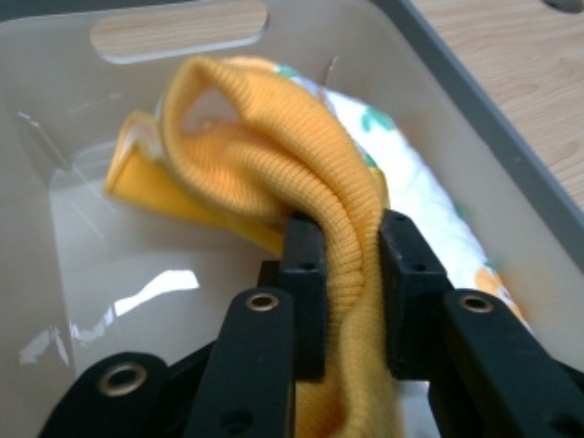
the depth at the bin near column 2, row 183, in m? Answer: Looks like 0.173 m.
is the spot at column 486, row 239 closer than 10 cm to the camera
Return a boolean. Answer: false
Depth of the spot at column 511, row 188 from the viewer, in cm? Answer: The spot at column 511, row 188 sits about 15.1 cm away.
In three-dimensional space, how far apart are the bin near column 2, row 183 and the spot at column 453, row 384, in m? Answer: Around 0.190 m.
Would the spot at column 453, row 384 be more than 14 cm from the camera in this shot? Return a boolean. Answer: false
